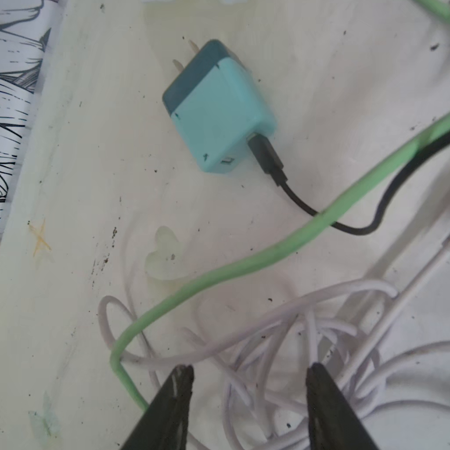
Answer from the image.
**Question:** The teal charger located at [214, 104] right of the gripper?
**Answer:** no

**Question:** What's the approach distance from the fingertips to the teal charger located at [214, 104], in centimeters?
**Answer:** 8.2

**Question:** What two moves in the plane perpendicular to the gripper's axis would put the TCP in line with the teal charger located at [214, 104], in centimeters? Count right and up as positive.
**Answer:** -1.4, 6.9

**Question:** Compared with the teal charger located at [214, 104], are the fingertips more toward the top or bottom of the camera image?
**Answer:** bottom

